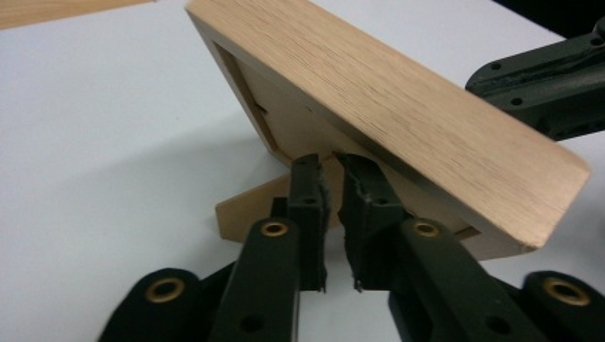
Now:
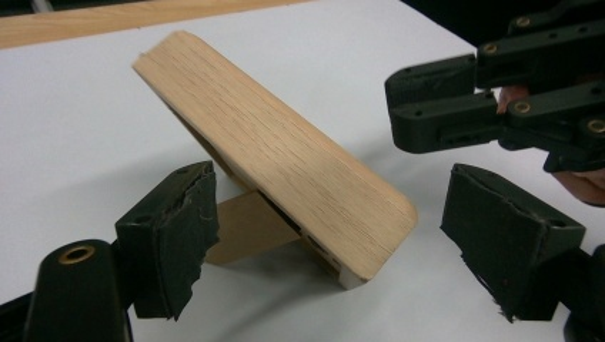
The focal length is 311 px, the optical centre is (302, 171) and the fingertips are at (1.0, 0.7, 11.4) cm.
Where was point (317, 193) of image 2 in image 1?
[450, 144]
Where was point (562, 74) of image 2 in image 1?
out of view
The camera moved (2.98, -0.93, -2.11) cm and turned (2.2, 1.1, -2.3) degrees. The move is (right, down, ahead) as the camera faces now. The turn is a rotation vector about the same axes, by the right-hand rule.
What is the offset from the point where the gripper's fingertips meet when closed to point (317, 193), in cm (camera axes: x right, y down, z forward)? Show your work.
Same point in image 1: (450, 144)
Lens distortion: small
With the camera's turn undone = (450, 144) rotated by (-2.2, -1.1, 2.3) degrees = (443, 162)
Parallax in x = 443 - 317 = 126 px
Pixels from centre = 443 - 302 = 141 px
Depth = (focal length × move right - pixels from centre × move ahead) / parallax = (311 × 2.98 - 141 × (-2.11)) / 126 = (926.78 - (-297.51)) / 126 = 1224.29 / 126 = 9.7 cm
Right of the camera = (x - centre x) × depth / focal length = (317 - 302) × 9.7 / 311 = 0.5 cm
Down from the camera = (y - centre y) × depth / focal length = (193 - 171) × 9.7 / 311 = 0.7 cm
From the fingertips = (right, down, depth) - fingertips = (0.5, 0.7, 9.7) - (1.0, 0.7, 11.4) = (-0.5, 0.0, -1.7) cm
Between the fingers? yes
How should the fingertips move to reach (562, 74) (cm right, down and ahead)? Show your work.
Same point in image 1: out of view, so can't triangulate
Estimated depth ≈ 13.5 cm
Right of the camera = (x - centre x) × depth / focal length = (562 - 302) × 13.5 / 311 = 11.3 cm
Down from the camera = (y - centre y) × depth / focal length = (74 - 171) × 13.5 / 311 = -4.2 cm
From the fingertips = (right, down, depth) - fingertips = (11.3, -4.2, 13.5) - (1.0, 0.7, 11.4) = (10.3, -4.9, 2.1) cm
Between the fingers? no
